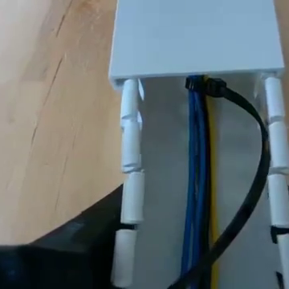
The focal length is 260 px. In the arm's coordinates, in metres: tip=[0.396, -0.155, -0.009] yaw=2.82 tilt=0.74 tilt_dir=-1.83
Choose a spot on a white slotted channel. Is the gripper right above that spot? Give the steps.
White slotted channel: at (130, 152)
Where the gripper would land: (197, 194)
Offset right in the picture ≈ -0.022 m
Offset up in the picture ≈ 0.006 m
Picture right, in the arm's axes = (cos(yaw), sin(yaw)) = (cos(2.82), sin(2.82)) = (-0.949, 0.316)
Picture up, in the arm's axes = (-sin(yaw), cos(yaw)) = (-0.316, -0.949)
Move = offset right × picture right + offset up × picture up = -0.022 × (-0.949, 0.316) + 0.006 × (-0.316, -0.949) = (0.019, -0.013) m
Target = tip + move = (0.396, -0.155) + (0.019, -0.013) = (0.415, -0.168) m
Length of the move = √(0.019² + (-0.013)²) = 0.023 m
Lined up (within 0.02 m)? 0.023 ≥ 0.02, so no
